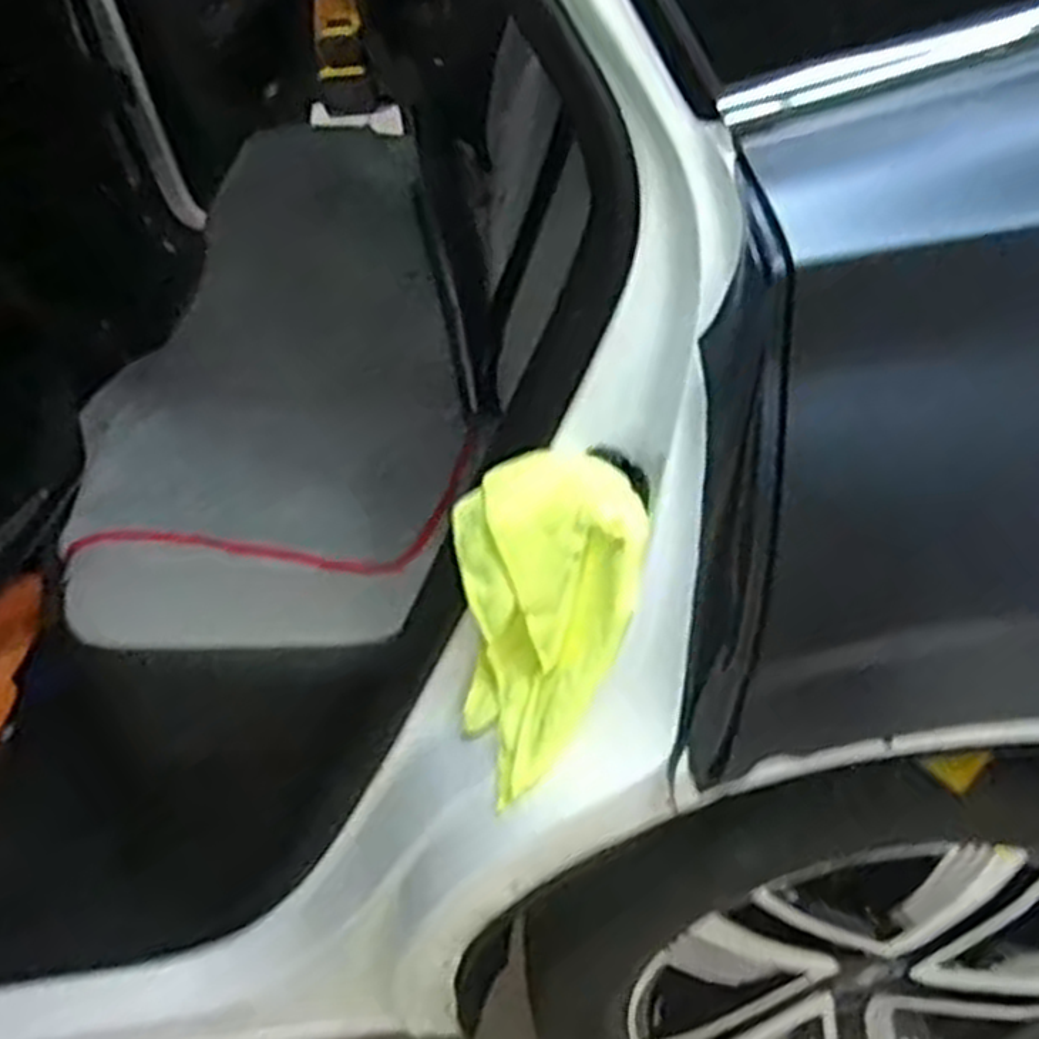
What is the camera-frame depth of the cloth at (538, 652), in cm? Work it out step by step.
Edge pixels: (525, 452), (543, 780)
Real size across the view ~ 25.1 cm
Size in the image = sqrt((543 - 525)**2 + (780 - 452)**2) = 328 px
Focal length ~ 1080 px
Depth = focal length * real size / size in the image = 1080 * 25.1 / 328 = 82.6 cm
